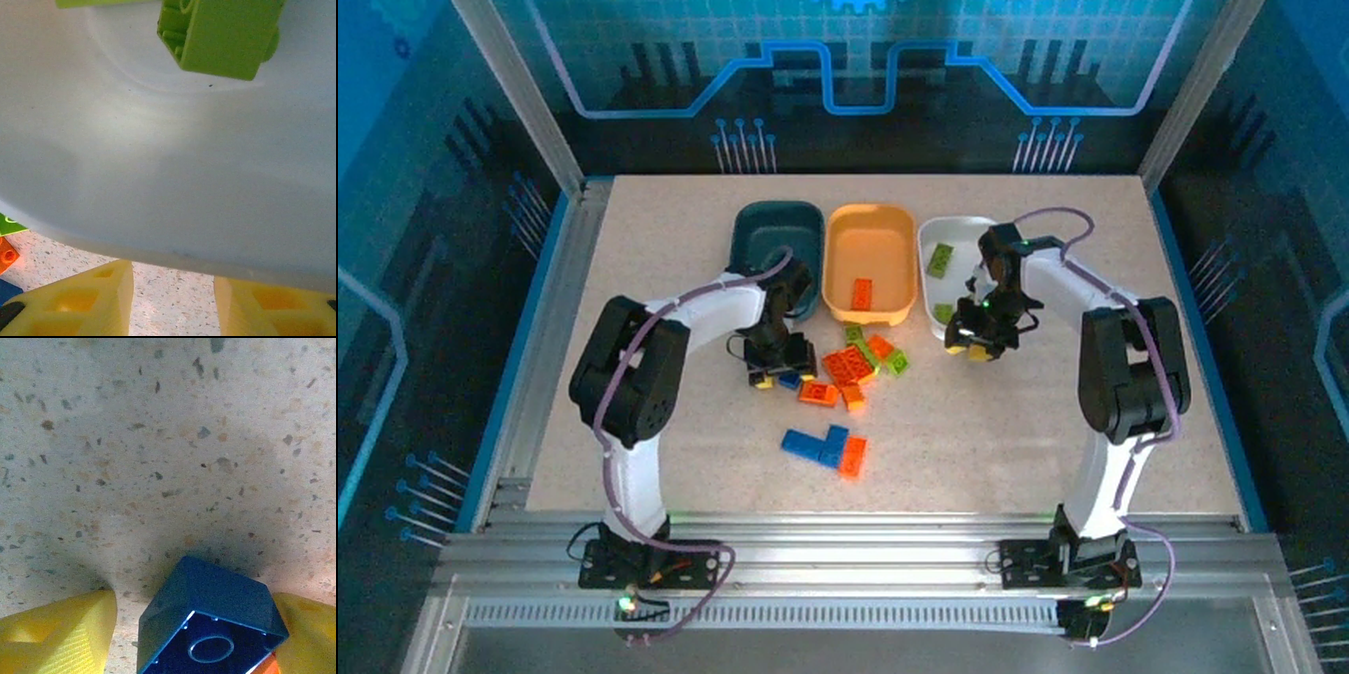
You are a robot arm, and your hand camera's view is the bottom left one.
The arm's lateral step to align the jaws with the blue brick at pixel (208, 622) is 0.2 in to the right.
